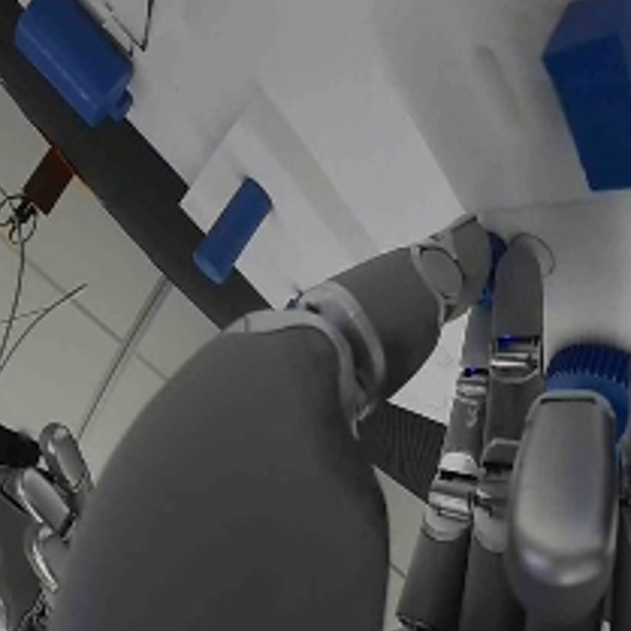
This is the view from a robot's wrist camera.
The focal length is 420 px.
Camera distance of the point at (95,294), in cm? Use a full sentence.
The point at (95,294) has a depth from the camera of 176.7 centimetres.

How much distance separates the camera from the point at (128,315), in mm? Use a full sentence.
Along the camera's viewing axis, the point at (128,315) is 1901 millimetres out.

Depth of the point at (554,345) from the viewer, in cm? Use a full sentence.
From the viewpoint of this photo, the point at (554,345) is 13.8 centimetres away.

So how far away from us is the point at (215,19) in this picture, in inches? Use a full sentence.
The camera sees the point at (215,19) at a depth of 5.3 inches.

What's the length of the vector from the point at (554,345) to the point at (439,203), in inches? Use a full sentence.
The Euclidean distance from the point at (554,345) to the point at (439,203) measures 2.5 inches.

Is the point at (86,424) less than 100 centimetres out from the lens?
no

